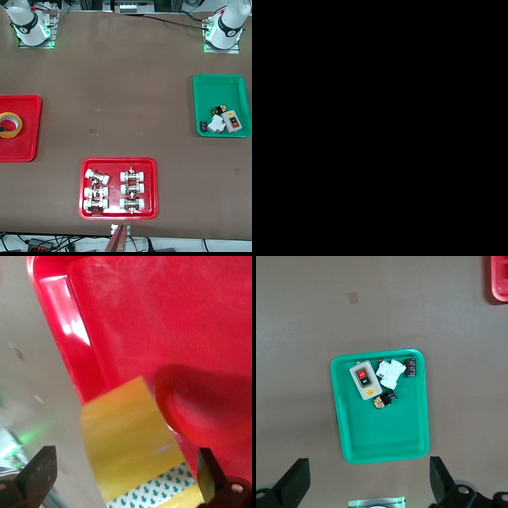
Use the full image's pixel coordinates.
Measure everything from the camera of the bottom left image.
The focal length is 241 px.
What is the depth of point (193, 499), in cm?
14.2
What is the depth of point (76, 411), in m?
0.41
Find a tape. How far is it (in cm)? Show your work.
Position in the image: (126, 451)
Edges: (95, 479), (174, 440)
Size in pixels = √((174 − 95)² + (479 − 440)²) = 88 px
Real size ≈ 5.5 cm
Depth = focal length × real size / size in pixels = 241 × 5.5 / 88 = 15.1 cm
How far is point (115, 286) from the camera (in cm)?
20.0
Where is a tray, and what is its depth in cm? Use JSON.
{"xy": [224, 309], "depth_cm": 14.6}
